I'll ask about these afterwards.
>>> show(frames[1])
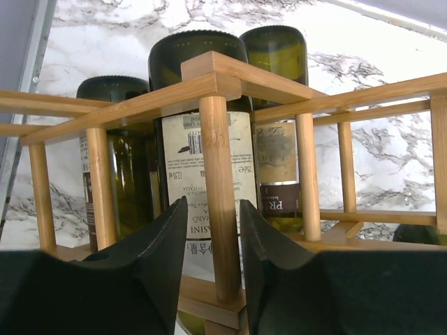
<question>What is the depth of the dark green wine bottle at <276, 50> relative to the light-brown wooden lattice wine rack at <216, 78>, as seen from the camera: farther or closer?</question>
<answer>farther</answer>
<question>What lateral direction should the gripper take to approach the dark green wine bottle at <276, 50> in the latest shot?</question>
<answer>right</answer>
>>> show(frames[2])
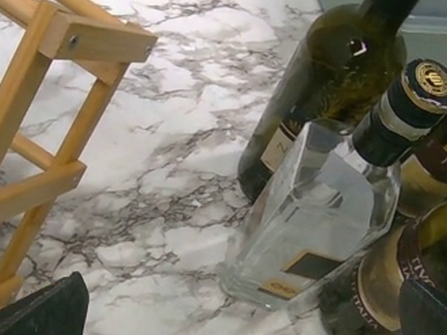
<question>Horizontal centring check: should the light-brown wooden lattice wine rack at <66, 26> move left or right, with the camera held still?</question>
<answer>right</answer>
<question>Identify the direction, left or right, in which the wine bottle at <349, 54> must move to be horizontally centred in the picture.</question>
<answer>left</answer>
